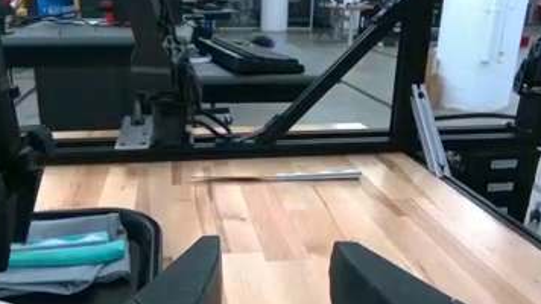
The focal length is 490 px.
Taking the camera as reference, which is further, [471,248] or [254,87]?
[254,87]

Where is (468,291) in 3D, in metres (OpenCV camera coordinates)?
(0.171, 0.121, 0.434)

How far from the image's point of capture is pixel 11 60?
0.908m

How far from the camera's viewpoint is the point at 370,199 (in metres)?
0.599

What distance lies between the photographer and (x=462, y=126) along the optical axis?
31.86 inches

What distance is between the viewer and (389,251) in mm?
489

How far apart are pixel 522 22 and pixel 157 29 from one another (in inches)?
140.26

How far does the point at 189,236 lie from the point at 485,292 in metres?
0.280

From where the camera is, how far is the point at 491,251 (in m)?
0.496

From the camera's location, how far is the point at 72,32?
0.977 meters

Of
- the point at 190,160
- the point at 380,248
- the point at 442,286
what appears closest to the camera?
the point at 442,286

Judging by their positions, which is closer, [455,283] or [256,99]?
[455,283]

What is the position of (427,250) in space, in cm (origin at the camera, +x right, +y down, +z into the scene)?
(15.4, 9.7, 49.5)

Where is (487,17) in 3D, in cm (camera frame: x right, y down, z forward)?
(145.1, -90.4, 346.4)

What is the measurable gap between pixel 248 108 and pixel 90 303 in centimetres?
61.2

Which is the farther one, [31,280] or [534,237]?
[534,237]

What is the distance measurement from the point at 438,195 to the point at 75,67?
67.3 cm

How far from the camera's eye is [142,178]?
24.82 inches

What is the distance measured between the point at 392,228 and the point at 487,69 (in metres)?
3.386

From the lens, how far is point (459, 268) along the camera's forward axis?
0.468 m

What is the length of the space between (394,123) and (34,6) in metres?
0.912

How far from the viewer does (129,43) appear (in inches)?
34.77

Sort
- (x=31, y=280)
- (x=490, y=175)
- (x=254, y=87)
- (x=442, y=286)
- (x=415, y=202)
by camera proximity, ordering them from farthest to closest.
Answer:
(x=254, y=87), (x=490, y=175), (x=415, y=202), (x=442, y=286), (x=31, y=280)
